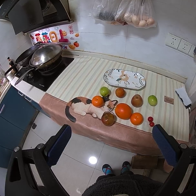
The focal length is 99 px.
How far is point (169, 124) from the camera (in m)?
0.478
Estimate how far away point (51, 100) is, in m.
0.553
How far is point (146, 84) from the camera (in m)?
0.641
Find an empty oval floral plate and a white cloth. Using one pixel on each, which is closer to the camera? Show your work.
Empty oval floral plate: pixel (124, 79), depth ≈ 65.2 cm
White cloth: pixel (183, 97), depth ≈ 56.2 cm
Comparison: 56.2 < 65.2
Closer: white cloth
